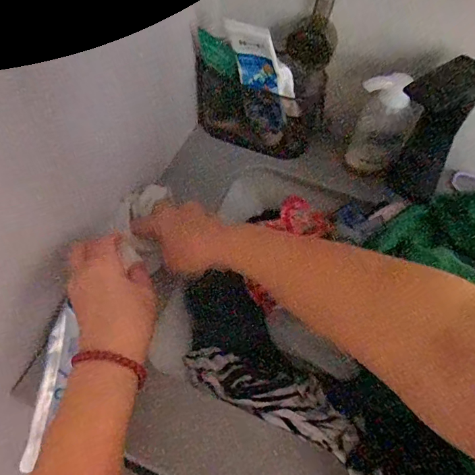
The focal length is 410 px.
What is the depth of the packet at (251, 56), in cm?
46.1
